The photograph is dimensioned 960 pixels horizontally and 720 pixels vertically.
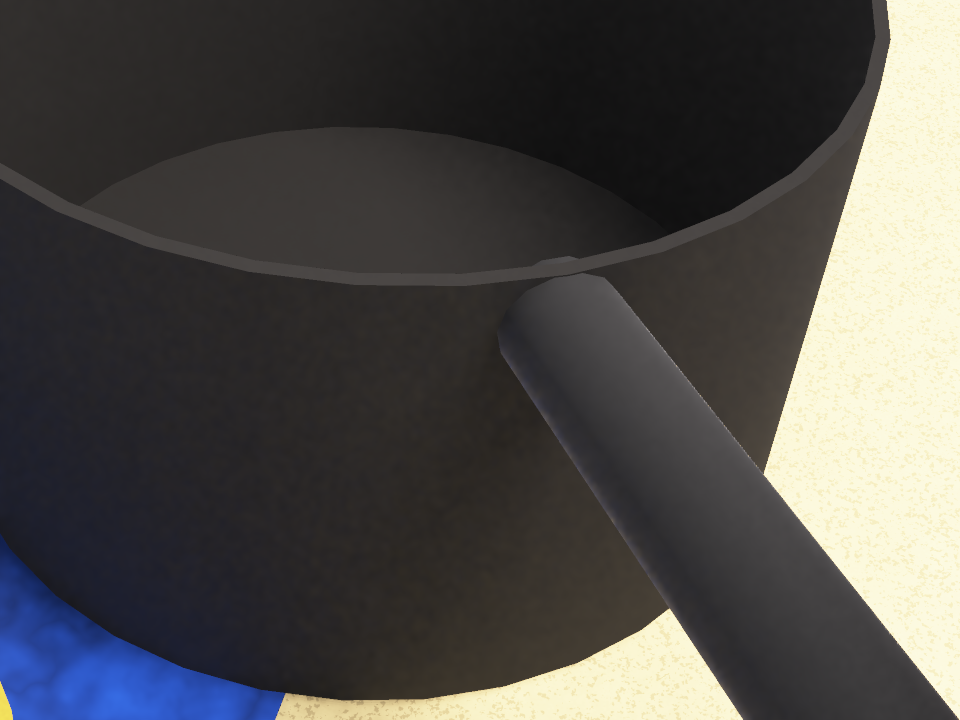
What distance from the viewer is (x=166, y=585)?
0.359 m

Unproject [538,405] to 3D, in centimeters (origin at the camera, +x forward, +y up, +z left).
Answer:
(29.2, -0.7, -0.9)

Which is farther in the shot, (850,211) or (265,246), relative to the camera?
(850,211)

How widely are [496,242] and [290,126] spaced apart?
71 millimetres

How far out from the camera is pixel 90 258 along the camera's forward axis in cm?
30.4

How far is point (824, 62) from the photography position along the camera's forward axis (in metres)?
0.399

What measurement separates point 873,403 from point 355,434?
6.99 inches

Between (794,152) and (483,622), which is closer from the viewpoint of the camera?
(483,622)

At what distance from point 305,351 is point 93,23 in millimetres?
178

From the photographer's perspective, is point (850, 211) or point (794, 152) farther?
point (850, 211)

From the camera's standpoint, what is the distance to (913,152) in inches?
20.76

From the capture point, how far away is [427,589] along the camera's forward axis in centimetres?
35.0

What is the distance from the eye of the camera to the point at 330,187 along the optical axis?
0.489m

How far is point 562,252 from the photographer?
476 millimetres

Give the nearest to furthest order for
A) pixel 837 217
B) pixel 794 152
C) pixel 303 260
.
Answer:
pixel 837 217, pixel 794 152, pixel 303 260

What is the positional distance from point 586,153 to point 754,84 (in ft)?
0.234

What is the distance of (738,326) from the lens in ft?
1.105

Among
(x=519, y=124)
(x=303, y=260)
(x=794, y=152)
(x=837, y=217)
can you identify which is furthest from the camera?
(x=519, y=124)

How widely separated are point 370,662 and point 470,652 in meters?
0.020

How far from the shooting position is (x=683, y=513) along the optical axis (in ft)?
0.821

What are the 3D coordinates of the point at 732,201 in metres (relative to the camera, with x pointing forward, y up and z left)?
(0.455, 0.039, -0.063)

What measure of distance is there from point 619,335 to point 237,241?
0.675 feet

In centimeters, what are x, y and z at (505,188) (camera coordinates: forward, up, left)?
(49.4, 4.6, -0.7)
